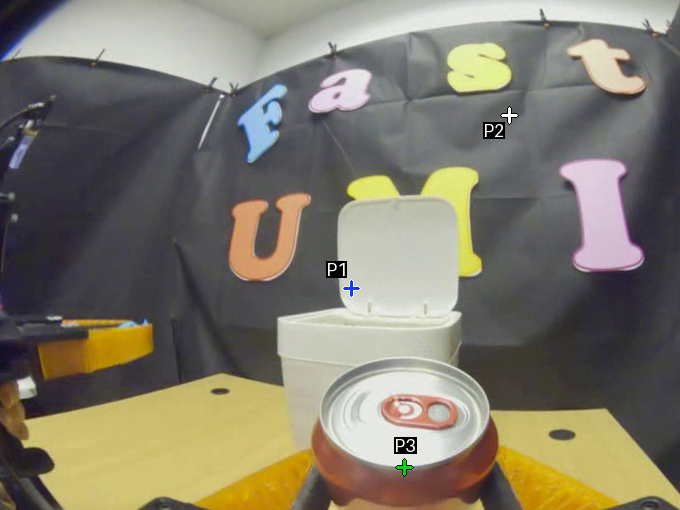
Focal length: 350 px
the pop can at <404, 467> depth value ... 7.5 centimeters
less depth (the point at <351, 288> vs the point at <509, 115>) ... The point at <351, 288>
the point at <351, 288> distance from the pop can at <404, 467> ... 45.9 centimeters
